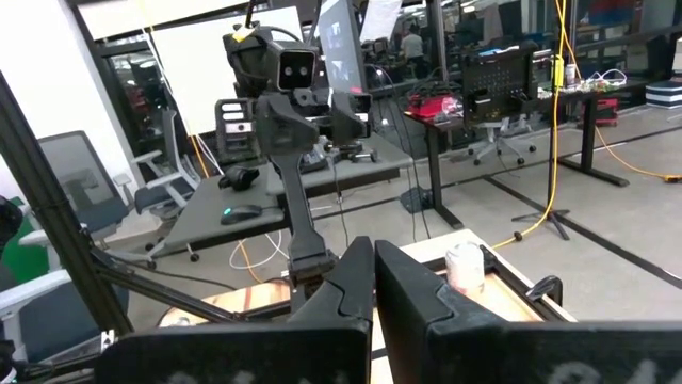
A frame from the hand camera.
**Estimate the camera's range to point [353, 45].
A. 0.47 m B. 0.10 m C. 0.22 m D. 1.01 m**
D

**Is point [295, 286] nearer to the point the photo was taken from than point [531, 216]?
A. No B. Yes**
B

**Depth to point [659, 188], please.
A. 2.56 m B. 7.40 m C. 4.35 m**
A

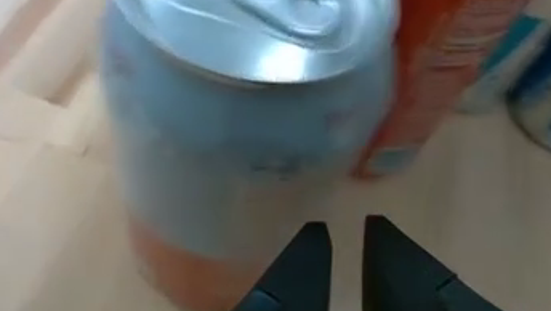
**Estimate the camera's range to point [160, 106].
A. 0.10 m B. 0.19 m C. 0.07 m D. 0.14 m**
A

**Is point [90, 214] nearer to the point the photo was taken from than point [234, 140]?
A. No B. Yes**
A

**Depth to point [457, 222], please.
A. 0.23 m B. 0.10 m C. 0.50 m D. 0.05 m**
A

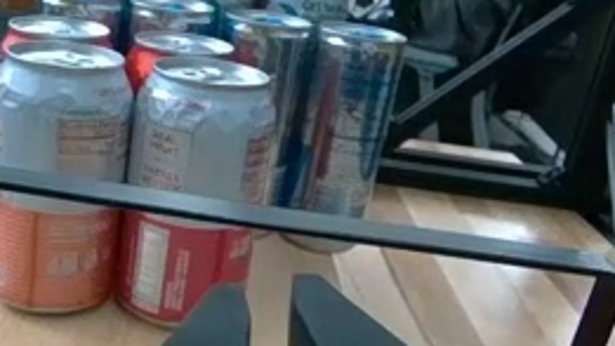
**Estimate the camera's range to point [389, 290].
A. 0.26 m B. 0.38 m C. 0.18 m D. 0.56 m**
D

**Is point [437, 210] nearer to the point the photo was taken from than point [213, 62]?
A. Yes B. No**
B

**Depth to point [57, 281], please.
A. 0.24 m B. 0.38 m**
B

